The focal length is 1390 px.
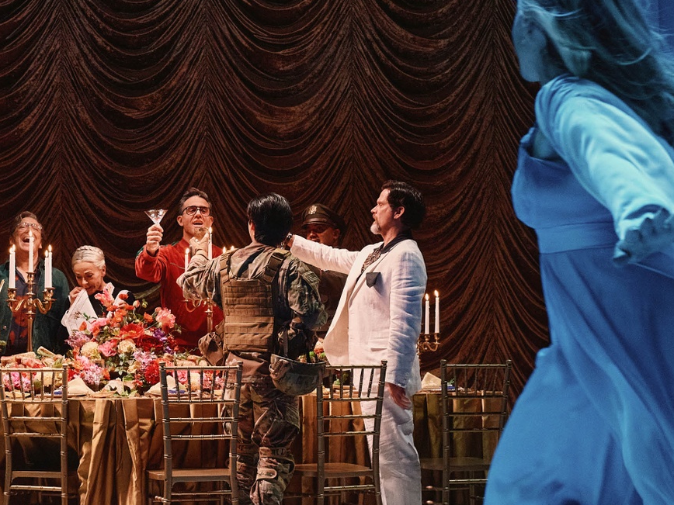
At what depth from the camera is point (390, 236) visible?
711 centimetres

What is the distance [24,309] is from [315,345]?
162 cm

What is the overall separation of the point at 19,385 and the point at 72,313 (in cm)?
165

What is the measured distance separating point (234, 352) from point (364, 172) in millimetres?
3912

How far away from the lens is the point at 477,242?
10137 mm

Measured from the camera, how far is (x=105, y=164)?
32.8ft

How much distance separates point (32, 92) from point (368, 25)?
2.46m

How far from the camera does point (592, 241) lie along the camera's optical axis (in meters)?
2.45

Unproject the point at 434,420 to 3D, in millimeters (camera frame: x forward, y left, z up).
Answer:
(7481, -520, -899)

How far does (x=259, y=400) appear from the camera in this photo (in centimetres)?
638

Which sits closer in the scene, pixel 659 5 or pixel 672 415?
pixel 672 415

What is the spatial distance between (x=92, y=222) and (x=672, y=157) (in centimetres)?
788

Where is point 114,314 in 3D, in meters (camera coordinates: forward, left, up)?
(6.98, 1.12, -0.31)

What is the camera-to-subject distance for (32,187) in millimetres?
9907

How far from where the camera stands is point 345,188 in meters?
10.1

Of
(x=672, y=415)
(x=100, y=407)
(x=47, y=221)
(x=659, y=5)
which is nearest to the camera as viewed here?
(x=672, y=415)

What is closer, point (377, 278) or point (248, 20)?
point (377, 278)

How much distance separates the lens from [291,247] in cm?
768

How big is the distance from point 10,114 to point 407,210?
3.98 meters

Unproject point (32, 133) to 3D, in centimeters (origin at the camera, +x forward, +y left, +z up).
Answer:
(991, 219, 85)

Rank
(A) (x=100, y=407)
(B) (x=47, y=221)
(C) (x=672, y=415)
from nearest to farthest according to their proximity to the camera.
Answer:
(C) (x=672, y=415) → (A) (x=100, y=407) → (B) (x=47, y=221)

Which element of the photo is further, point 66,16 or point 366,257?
point 66,16

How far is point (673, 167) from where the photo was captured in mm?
2322
